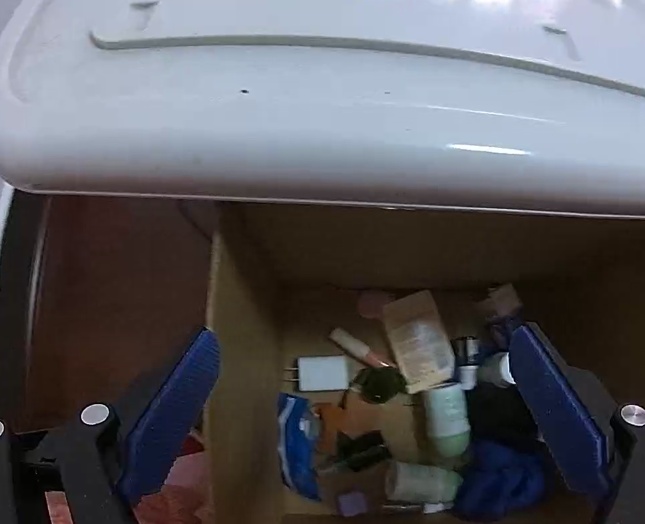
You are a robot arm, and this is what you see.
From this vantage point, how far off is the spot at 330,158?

13.4 cm

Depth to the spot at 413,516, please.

35.4 cm

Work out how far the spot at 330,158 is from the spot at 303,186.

1.3 cm

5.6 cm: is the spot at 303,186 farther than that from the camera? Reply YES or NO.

YES

